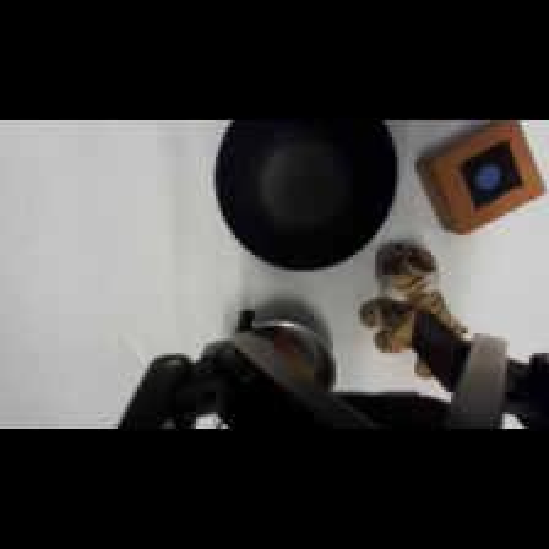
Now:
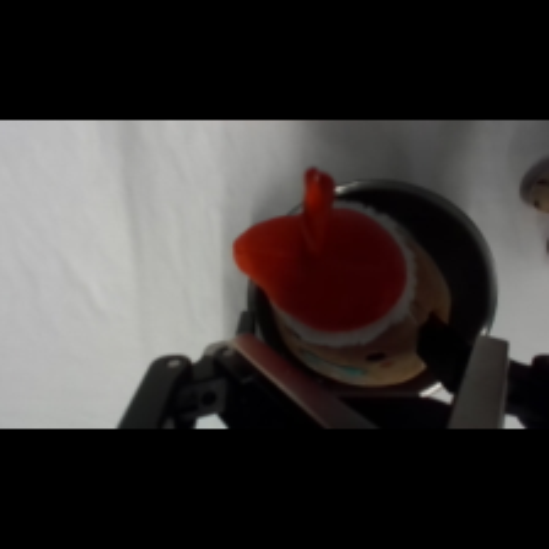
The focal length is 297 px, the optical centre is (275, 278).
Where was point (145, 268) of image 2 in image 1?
[168, 342]
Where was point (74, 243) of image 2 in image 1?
[129, 328]
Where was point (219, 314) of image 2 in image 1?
hidden
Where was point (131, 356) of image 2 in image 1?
hidden
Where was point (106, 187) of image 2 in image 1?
[149, 301]
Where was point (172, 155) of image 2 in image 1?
[186, 288]
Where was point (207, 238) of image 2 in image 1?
[203, 328]
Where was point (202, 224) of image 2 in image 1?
[200, 321]
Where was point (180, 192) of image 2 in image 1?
[189, 305]
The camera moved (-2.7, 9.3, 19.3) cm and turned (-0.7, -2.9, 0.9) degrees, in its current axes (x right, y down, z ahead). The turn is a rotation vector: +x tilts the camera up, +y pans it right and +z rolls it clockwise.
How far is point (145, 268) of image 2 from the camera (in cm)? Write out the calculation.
Same point in image 1: (168, 342)
Lens distortion: small
Corrected for the turn = (168, 342) rotated by (0.7, 2.9, -0.9) degrees = (186, 339)
Disparity in y = 339 - 268 = 71 px
Pixels from centre = 339 - 278 = 61 px
Depth = (focal length · move down - pixels from centre · move ahead) / disparity = (297 · 9.3 - 61 · 19.3) / 71 = (2762.1 - 1177.3) / 71 = 1584.8 / 71 = 22.3 cm
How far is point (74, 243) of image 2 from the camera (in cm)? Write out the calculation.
Same point in image 1: (129, 328)
Lens distortion: small
Corrected for the turn = (129, 328) rotated by (0.7, 2.9, -0.9) degrees = (148, 325)
Disparity in y = 325 - 243 = 82 px
Pixels from centre = 325 - 278 = 47 px
Depth = (focal length · move down - pixels from centre · move ahead) / disparity = (297 · 9.3 - 47 · 19.3) / 82 = (2762.1 - 907.1) / 82 = 1855 / 82 = 22.6 cm
